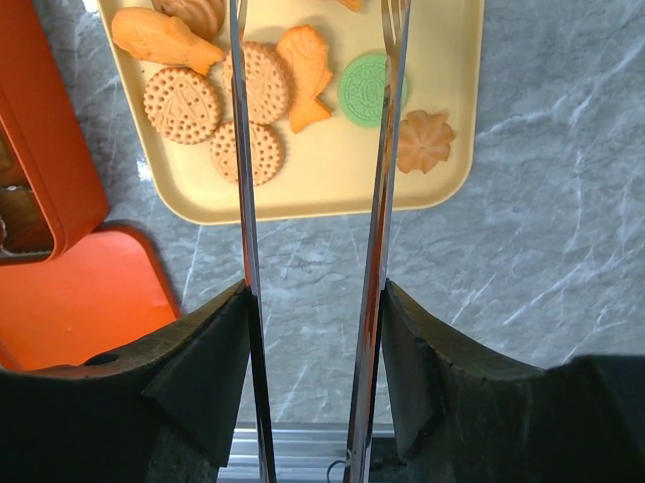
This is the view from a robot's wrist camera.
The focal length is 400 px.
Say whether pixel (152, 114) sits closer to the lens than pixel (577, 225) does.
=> yes
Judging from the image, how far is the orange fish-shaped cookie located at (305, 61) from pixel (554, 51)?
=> ~15.7 cm
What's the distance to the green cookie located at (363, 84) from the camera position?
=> ~24.7 cm
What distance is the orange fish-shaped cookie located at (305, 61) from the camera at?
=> ~23.2 cm
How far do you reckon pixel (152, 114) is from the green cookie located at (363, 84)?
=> ~13.7 cm
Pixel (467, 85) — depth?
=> ~25.2 cm
